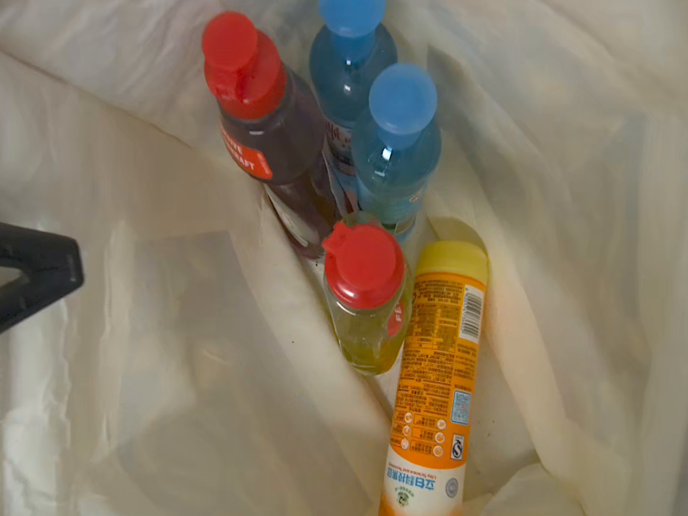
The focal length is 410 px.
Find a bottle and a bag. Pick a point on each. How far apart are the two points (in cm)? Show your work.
Bottle: pixel (444, 333), depth: about 29.0 cm
Bag: pixel (88, 515), depth: about 17.5 cm
Offset in the image plane: about 18.8 cm
Depth offset = 29.0 - 17.5 = 11.5 cm
Distance = sqrt(offset in the image plane^2 + depth offset^2) = sqrt(18.8^2 + 11.5^2) = 22.0 cm
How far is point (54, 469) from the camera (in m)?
0.16
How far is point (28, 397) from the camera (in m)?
0.15
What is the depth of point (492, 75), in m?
0.19
